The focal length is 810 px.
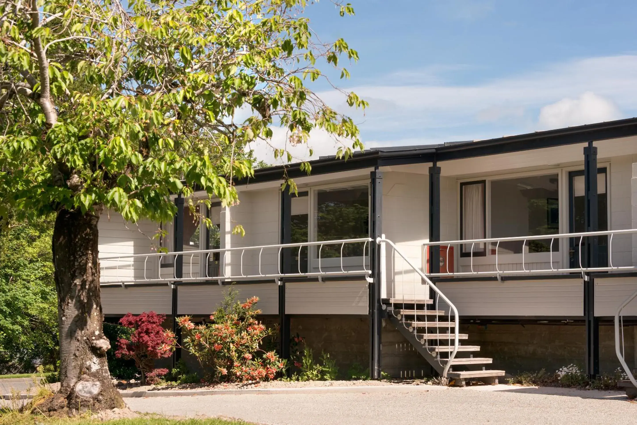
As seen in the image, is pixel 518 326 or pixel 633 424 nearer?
pixel 633 424

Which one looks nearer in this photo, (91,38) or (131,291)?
(91,38)

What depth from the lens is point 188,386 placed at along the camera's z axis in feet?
51.7

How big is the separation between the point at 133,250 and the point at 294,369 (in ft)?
26.8

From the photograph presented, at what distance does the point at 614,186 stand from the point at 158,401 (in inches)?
359

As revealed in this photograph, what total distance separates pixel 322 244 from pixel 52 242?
727 cm

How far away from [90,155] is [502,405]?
6565 mm

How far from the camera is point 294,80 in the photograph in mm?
11797

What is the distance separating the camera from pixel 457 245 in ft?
56.9

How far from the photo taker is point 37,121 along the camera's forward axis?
10.5 meters

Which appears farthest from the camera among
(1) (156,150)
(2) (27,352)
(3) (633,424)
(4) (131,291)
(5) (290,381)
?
(2) (27,352)

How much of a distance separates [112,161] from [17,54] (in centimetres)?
183

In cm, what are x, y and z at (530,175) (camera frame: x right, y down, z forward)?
(433, -76, 1641)

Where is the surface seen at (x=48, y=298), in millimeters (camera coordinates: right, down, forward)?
(-8799, 2796, 26203)

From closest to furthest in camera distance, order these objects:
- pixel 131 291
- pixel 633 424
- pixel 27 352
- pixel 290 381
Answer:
pixel 633 424, pixel 290 381, pixel 131 291, pixel 27 352

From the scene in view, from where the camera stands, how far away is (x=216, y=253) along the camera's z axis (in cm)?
2084

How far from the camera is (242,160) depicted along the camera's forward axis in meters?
11.2

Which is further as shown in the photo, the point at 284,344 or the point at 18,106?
the point at 284,344

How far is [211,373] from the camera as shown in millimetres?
15680

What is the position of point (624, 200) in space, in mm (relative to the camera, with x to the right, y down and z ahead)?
(5667, -223, 14891)

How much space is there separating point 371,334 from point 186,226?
856cm

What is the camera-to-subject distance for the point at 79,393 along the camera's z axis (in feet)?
35.4

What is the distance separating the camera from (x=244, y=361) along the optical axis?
49.4 feet
